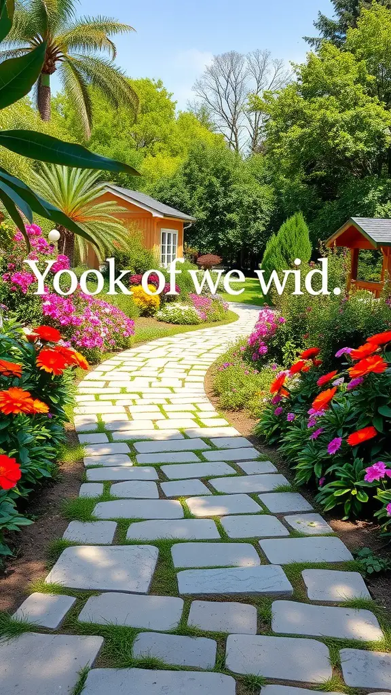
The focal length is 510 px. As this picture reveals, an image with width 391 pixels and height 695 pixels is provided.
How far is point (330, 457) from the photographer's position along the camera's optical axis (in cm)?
312

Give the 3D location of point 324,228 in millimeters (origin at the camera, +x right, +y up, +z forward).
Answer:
(5024, 4653, 19844)

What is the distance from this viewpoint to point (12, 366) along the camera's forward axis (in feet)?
9.11

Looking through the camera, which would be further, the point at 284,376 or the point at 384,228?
the point at 384,228

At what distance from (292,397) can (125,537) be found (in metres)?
2.07

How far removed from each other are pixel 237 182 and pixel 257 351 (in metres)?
18.5

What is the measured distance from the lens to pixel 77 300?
7.98 metres

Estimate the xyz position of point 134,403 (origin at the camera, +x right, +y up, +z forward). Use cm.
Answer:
(-65, -60, 541)

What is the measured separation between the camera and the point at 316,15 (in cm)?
2480

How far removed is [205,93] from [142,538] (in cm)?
3838

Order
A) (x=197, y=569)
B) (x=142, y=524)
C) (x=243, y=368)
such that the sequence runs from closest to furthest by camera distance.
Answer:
1. (x=197, y=569)
2. (x=142, y=524)
3. (x=243, y=368)

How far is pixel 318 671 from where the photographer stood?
5.58 feet

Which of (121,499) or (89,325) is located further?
(89,325)

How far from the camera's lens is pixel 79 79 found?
1753cm

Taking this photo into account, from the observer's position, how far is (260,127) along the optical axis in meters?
34.2

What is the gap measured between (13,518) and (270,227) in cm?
2314

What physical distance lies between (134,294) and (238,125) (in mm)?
27281

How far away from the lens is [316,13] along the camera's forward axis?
81.2 feet

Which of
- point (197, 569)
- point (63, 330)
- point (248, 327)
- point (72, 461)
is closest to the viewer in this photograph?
point (197, 569)

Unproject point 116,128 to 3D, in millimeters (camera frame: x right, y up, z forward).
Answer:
(-4845, 13411, 31125)

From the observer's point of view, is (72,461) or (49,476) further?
(72,461)

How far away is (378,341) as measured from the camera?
2.97 metres

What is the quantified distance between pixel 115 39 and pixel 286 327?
15.6 metres
